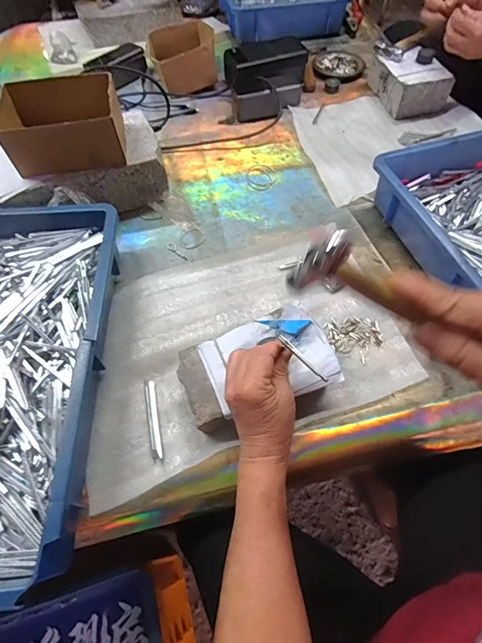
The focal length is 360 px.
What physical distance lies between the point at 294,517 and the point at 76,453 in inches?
24.18

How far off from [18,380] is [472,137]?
0.69m

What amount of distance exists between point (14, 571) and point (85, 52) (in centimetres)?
99.5

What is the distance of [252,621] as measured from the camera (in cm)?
24.8

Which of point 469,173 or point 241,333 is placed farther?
point 469,173

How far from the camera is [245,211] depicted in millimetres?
575

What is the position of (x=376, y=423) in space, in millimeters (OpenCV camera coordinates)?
(153, 115, 409)

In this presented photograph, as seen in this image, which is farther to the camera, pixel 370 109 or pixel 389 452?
pixel 370 109

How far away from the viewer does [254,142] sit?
0.66 metres

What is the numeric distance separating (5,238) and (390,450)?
1.862 feet

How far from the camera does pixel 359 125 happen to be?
2.223ft

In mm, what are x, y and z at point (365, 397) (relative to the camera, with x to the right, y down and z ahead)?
(144, 87, 417)

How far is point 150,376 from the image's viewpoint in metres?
0.43

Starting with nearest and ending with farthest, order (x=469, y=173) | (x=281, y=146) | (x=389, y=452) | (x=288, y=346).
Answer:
(x=288, y=346), (x=389, y=452), (x=469, y=173), (x=281, y=146)

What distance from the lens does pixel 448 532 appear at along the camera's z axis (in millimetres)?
422

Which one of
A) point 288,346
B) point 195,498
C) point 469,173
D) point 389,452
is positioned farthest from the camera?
point 469,173

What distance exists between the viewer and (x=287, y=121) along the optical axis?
0.68 metres

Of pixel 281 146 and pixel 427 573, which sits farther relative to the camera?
pixel 281 146

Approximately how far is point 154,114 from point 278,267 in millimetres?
448

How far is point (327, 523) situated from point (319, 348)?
593mm

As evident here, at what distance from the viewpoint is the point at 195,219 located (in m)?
0.56

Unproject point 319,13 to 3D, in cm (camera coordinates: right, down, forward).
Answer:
(17.7, -69.0, 80.8)

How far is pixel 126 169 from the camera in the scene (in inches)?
20.50
